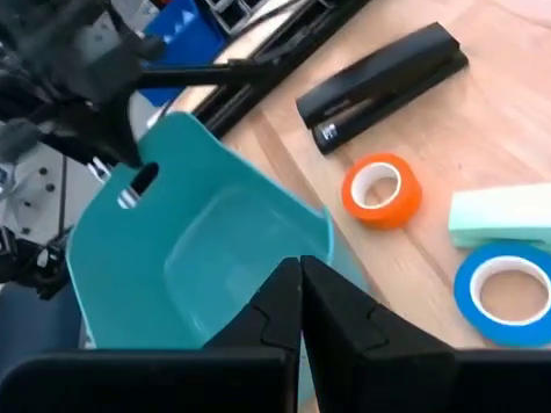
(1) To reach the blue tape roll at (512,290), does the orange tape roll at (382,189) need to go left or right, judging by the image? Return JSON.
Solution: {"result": "right"}
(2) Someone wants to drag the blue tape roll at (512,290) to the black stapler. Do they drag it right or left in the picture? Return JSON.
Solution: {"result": "left"}
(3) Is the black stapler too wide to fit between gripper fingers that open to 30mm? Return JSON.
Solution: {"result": true}
